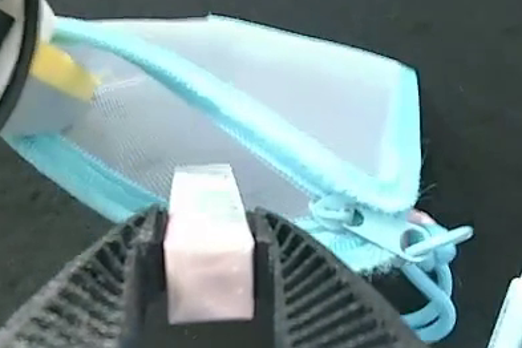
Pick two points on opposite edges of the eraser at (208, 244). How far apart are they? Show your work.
Physical span ≈ 1.8 cm
Opposite edges: (164, 244), (254, 244)
Span in the image = 254 − 164 = 90 px
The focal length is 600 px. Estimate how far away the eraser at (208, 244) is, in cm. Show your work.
Depth = focal length × physical span / span in the image = 600 × 1.8 / 90 = 12.0 cm
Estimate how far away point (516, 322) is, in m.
0.232
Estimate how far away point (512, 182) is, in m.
0.292
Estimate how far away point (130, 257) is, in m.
0.114
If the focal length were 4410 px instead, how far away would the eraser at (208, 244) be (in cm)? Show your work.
Depth = focal length × physical span / span in the image = 4410 × 1.8 / 90 = 88.2 cm
